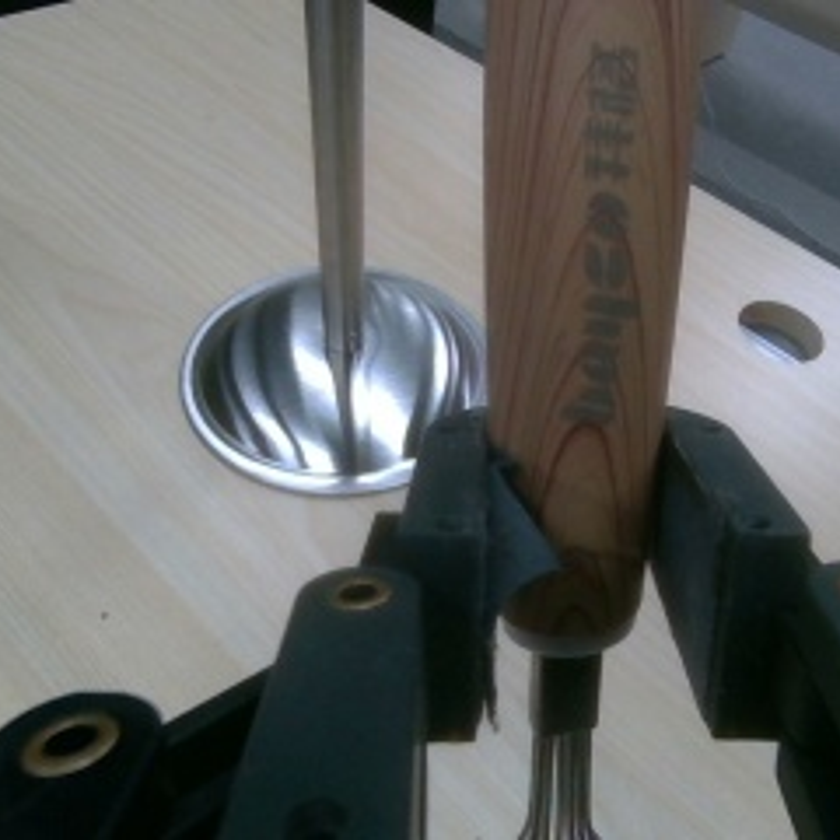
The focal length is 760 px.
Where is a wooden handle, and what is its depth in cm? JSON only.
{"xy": [593, 61], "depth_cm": 7.9}
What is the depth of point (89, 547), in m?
0.293
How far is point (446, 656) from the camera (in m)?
0.077
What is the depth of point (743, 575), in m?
0.075
